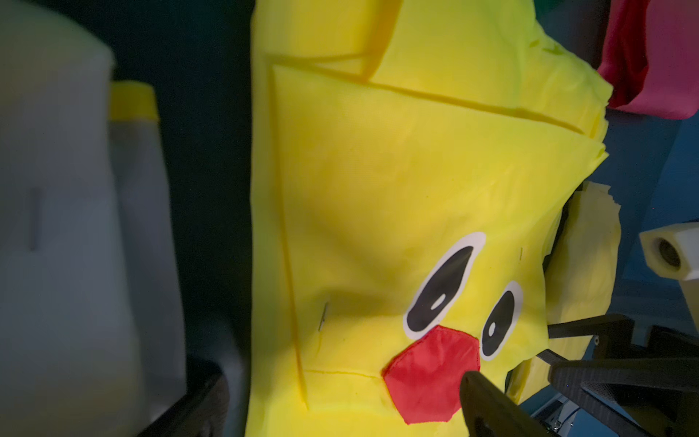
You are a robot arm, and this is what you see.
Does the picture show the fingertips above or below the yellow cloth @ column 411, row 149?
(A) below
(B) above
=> (A)
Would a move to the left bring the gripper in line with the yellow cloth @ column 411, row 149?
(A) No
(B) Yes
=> (A)
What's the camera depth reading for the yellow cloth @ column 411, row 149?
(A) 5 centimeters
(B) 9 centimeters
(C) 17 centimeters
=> (B)
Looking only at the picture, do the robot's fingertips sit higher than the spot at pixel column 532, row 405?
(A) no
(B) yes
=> (B)
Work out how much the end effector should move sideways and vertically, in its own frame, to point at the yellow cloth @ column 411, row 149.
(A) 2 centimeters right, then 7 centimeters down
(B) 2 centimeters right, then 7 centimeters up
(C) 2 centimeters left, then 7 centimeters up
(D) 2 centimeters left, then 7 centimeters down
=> (B)
